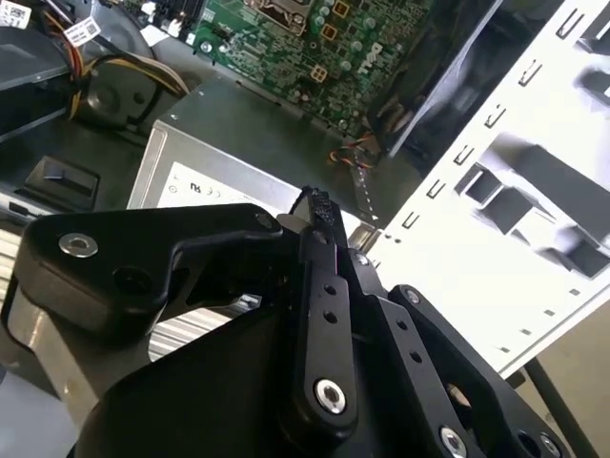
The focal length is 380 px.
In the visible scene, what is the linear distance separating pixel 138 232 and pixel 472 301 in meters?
0.469

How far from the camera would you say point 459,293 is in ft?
1.519

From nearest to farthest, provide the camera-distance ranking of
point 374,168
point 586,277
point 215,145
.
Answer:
point 215,145 → point 374,168 → point 586,277

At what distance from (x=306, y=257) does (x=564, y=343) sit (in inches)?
80.41

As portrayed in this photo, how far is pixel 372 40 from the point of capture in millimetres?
306

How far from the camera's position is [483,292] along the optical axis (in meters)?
0.462

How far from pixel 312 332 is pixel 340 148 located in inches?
9.81

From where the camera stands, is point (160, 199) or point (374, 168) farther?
point (374, 168)

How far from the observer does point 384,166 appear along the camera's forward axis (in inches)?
10.97

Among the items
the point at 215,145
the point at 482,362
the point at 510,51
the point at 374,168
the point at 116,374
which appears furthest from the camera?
the point at 374,168

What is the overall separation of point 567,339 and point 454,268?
165.9 centimetres

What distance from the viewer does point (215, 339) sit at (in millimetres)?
73

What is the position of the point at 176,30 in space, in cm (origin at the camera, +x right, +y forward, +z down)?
(-10.0, 29.4, -15.6)

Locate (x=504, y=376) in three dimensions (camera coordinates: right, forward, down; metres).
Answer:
(0.294, 0.548, 0.217)

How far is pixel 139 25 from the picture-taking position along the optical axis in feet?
0.991

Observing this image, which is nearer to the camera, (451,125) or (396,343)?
(396,343)

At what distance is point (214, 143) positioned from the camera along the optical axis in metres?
0.211

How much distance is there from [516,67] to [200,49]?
24.2 centimetres

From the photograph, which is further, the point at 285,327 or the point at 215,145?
the point at 215,145

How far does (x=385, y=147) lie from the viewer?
0.216 meters

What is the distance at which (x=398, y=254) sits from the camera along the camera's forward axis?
0.224 metres

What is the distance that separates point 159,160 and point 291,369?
17.6cm

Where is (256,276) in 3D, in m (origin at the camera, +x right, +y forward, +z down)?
(-0.014, 0.109, 0.014)
